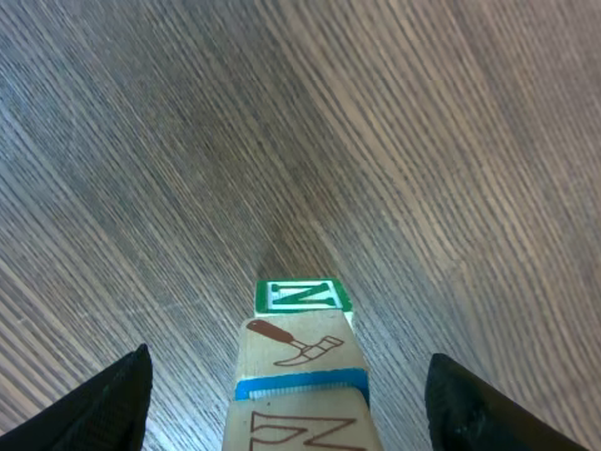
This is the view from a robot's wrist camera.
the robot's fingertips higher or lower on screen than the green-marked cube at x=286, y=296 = lower
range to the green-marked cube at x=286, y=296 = 13.0 centimeters
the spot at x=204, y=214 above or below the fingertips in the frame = above
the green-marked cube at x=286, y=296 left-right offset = left 0.1 centimeters
